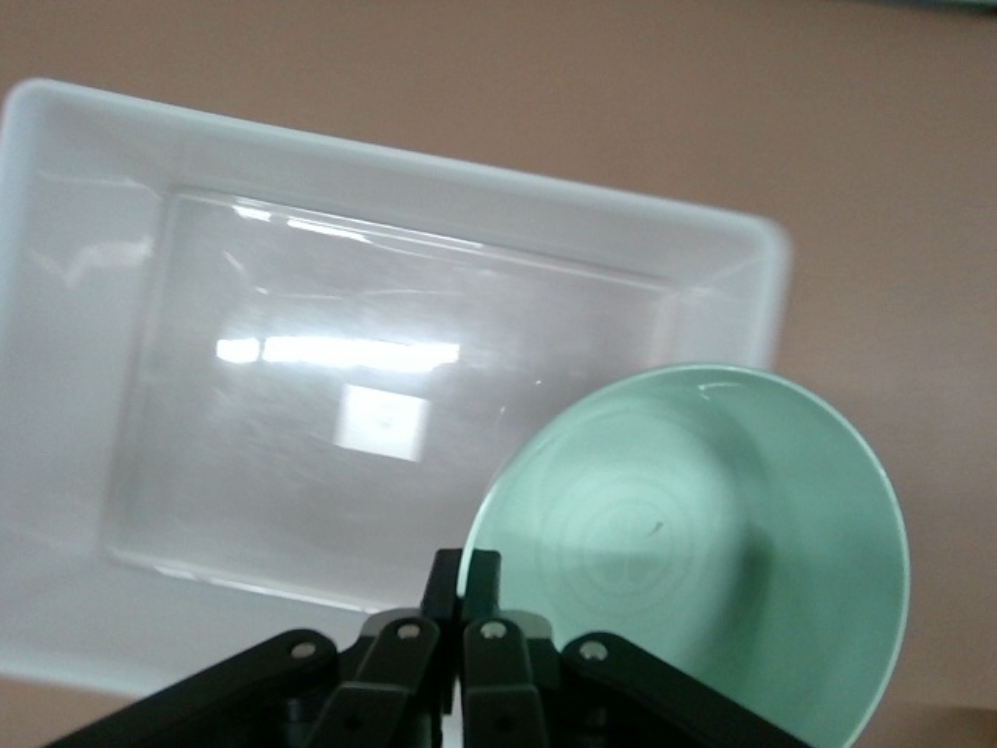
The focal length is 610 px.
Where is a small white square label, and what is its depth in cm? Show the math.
Position in the image: (385, 423)
Edges: (340, 414), (423, 431)
Span in the image = √((423 - 340)² + (431 - 414)²) = 85 px
Real span ≈ 4.7 cm
Distance = focal length · real span / span in the image = 610 · 4.7 / 85 = 33.7 cm
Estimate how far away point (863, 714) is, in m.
0.150
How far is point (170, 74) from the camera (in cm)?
34.1
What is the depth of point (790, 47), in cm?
34.6
